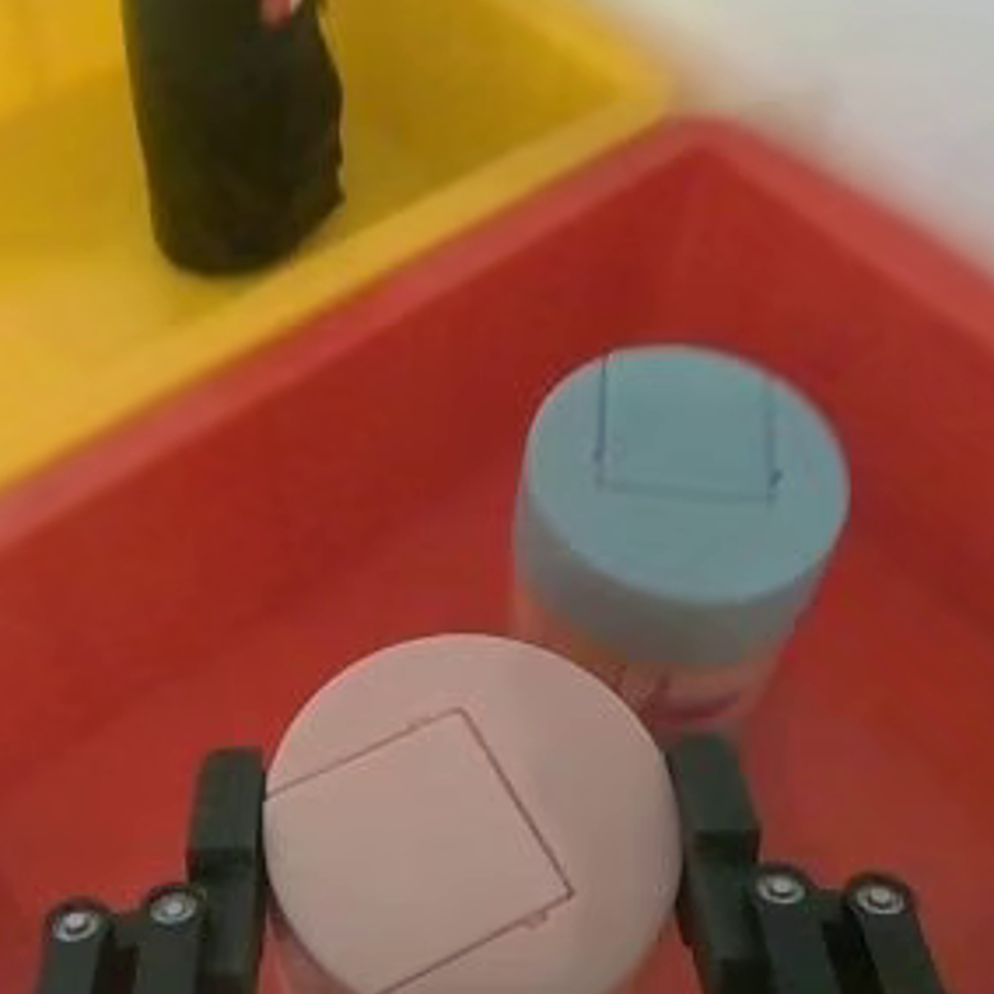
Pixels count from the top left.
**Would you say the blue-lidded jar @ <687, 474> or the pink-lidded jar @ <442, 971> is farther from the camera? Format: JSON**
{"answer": "blue-lidded jar"}

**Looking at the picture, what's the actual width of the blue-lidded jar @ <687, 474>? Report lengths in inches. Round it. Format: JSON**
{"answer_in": 2}

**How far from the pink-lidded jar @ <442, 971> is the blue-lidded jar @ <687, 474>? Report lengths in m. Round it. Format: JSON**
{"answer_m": 0.09}

